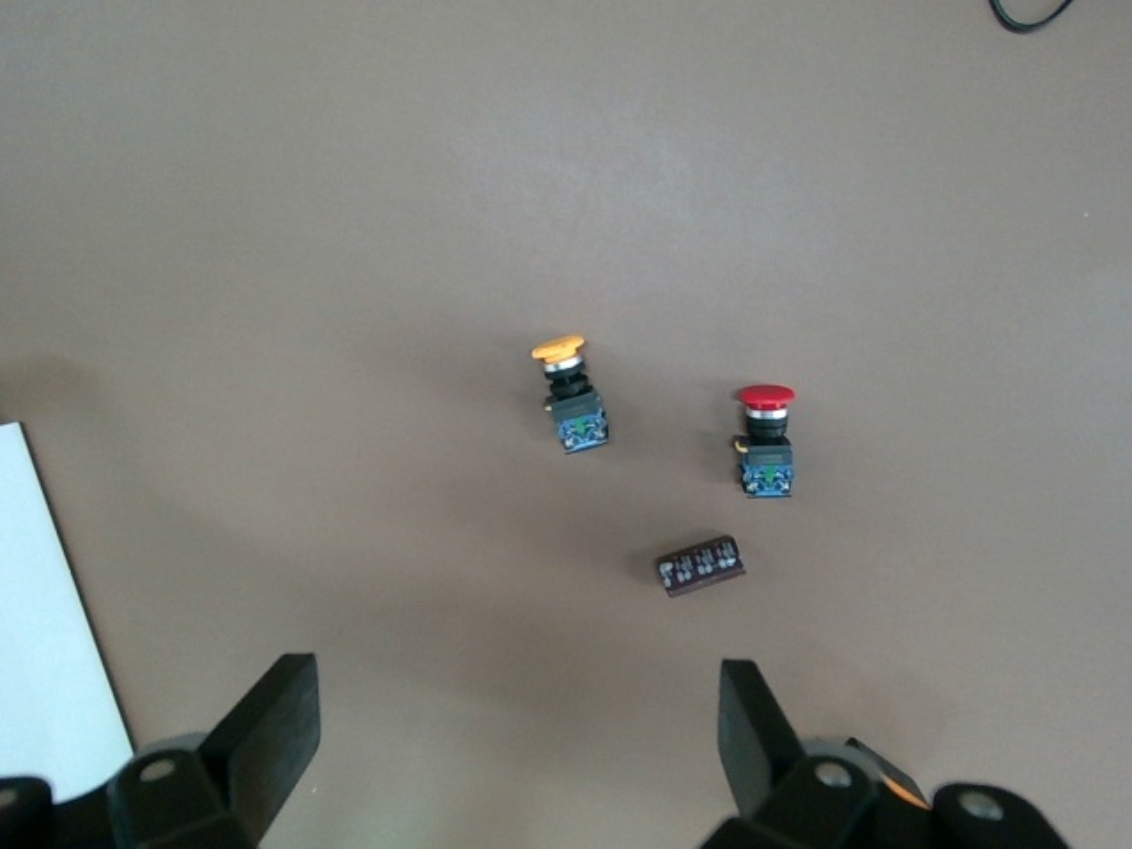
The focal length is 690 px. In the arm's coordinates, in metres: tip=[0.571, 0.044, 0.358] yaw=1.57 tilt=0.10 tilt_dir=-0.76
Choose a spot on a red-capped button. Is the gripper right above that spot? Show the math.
Red-capped button: at (764, 397)
Where the gripper would land: (583, 422)
Error right in the image ~ 0.130 m
Error up in the image ~ 0.016 m
Image right, in the arm's axes = (cos(yaw), sin(yaw)) = (cos(1.57), sin(1.57)) = (0.001, 1.000)
Image up, in the arm's axes = (-sin(yaw), cos(yaw)) = (-1.000, 0.001)
Move = error right * image right + error up * image up = 0.130 * (0.001, 1.000) + 0.016 * (-1.000, 0.001) = (-0.016, 0.130) m
Goal = tip + move = (0.571, 0.044) + (-0.016, 0.130) = (0.555, 0.174) m
Length of the move = sqrt((-0.016)**2 + 0.130**2) = 0.131 m
Lined up (within 0.02 m)? 0.131 >= 0.02, so no
